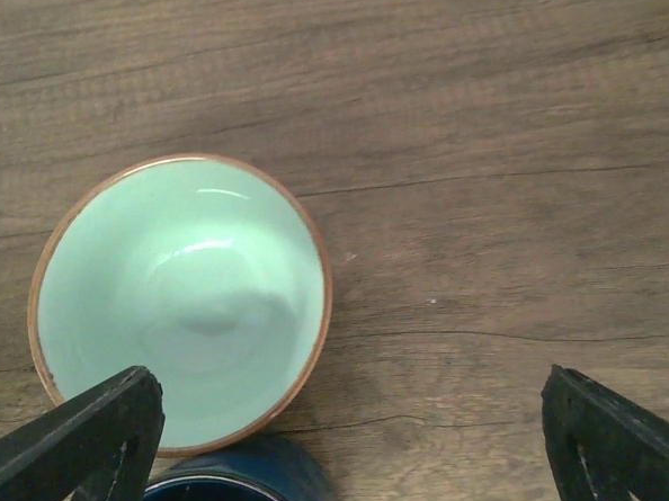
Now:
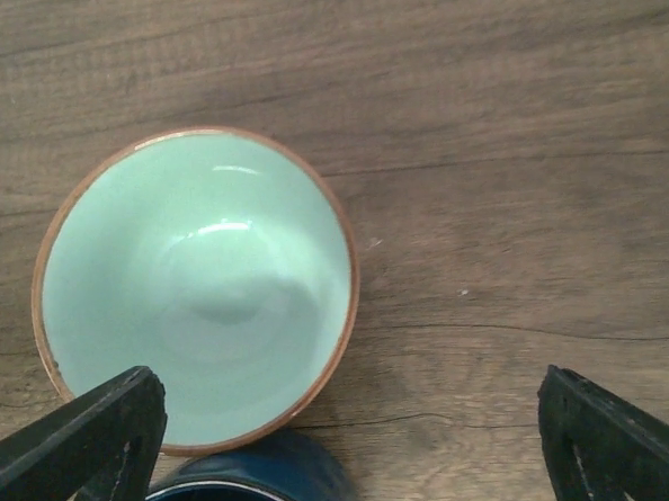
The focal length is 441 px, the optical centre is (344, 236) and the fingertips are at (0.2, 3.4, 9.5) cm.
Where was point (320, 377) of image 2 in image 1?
[297, 381]
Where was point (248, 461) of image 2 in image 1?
[233, 459]
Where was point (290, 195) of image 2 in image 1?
[268, 215]
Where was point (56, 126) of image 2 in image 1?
[47, 152]
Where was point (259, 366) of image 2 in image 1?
[242, 374]
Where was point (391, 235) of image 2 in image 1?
[364, 250]
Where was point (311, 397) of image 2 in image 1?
[289, 400]
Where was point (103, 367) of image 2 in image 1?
[95, 378]
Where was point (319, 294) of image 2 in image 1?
[297, 307]
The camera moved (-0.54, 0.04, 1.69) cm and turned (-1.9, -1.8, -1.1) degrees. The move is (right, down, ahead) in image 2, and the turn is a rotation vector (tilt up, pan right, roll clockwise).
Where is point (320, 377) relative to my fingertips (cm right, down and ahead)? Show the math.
Same point in image 1: (297, 381)
Lens distortion: small
With the camera's turn undone = (297, 381) rotated by (1.9, 1.8, 1.1) degrees = (309, 364)
Disparity in y = 364 - 377 = -13 px
Pixels from centre = 364 - 236 = 128 px
Depth = (focal length · move down - pixels from centre · move ahead) / disparity = (441 · 0.04 - 128 · 1.69) / (-13) = (17.64 - 216.32) / (-13) = -198.68 / (-13) = 15.3 cm
Right of the camera = (x - centre x) · depth / focal length = (320 - 344) · 15.3 / 441 = -0.8 cm
Down from the camera = (y - centre y) · depth / focal length = (377 - 236) · 15.3 / 441 = 4.9 cm
Offset = (right, down, depth) - fingertips = (-0.8, 4.9, 15.3) - (0.2, 3.4, 9.5) = (-1.0, 1.5, 5.8) cm
Would the fingertips close on that exact spot? no
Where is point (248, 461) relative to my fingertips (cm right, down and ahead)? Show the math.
Same point in image 1: (233, 459)
Lens distortion: small
With the camera's turn undone = (233, 459) rotated by (1.9, 1.8, 1.1) degrees = (245, 437)
Disparity in y = 437 - 461 = -24 px
Pixels from centre = 437 - 236 = 201 px
Depth = (focal length · move down - pixels from centre · move ahead) / disparity = (441 · 0.04 - 201 · 1.69) / (-24) = (17.64 - 339.69) / (-24) = -322.05 / (-24) = 13.4 cm
Right of the camera = (x - centre x) · depth / focal length = (248 - 344) · 13.4 / 441 = -2.9 cm
Down from the camera = (y - centre y) · depth / focal length = (461 - 236) · 13.4 / 441 = 6.8 cm
Offset = (right, down, depth) - fingertips = (-2.9, 6.8, 13.4) - (0.2, 3.4, 9.5) = (-3.1, 3.4, 3.9) cm
Would the fingertips close on that exact spot? no
